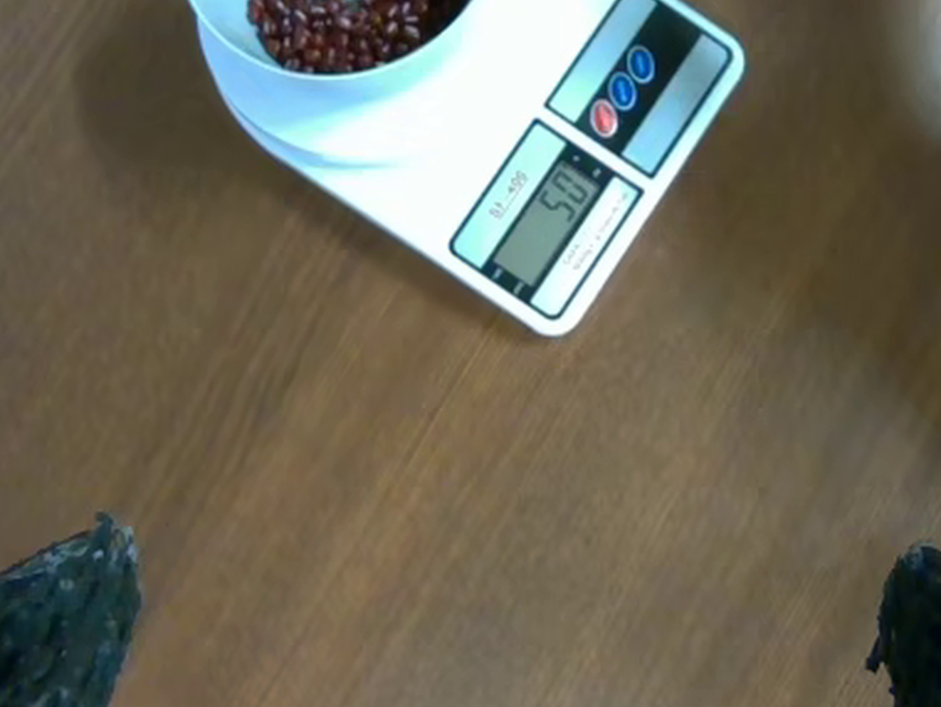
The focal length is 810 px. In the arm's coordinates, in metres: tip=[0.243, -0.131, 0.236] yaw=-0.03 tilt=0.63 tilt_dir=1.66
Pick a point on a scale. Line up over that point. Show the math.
Scale: at (507, 161)
Where the gripper would land: (565, 478)
Error right in the picture ≈ -0.025 m
Error up in the picture ≈ 0.130 m
Picture right, in the arm's axes = (cos(yaw), sin(yaw)) = (cos(-0.03), sin(-0.03)) = (1.000, -0.030)
Picture up, in the arm's axes = (-sin(yaw), cos(yaw)) = (0.030, 1.000)
Move = error right × picture right + error up × picture up = -0.025 × (1.000, -0.030) + 0.130 × (0.030, 1.000) = (-0.021, 0.131) m
Target = tip + move = (0.243, -0.131) + (-0.021, 0.131) = (0.222, 0.000) m
Distance to move = √((-0.021)² + 0.131²) = 0.133 m
Already lined up (within 0.02 m)? 0.133 ≥ 0.02, so no
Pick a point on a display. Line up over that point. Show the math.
Display: at (561, 201)
Where the gripper would land: (565, 478)
Error right in the picture ≈ -0.002 m
Error up in the picture ≈ 0.115 m
Picture right, in the arm's axes = (cos(yaw), sin(yaw)) = (cos(-0.03), sin(-0.03)) = (1.000, -0.030)
Picture up, in the arm's axes = (-sin(yaw), cos(yaw)) = (0.030, 1.000)
Move = error right × picture right + error up × picture up = -0.002 × (1.000, -0.030) + 0.115 × (0.030, 1.000) = (0.001, 0.115) m
Target = tip + move = (0.243, -0.131) + (0.001, 0.115) = (0.244, -0.016) m
Distance to move = √(0.001² + 0.115²) = 0.115 m
Already lined up (within 0.02 m)? 0.115 ≥ 0.02, so no
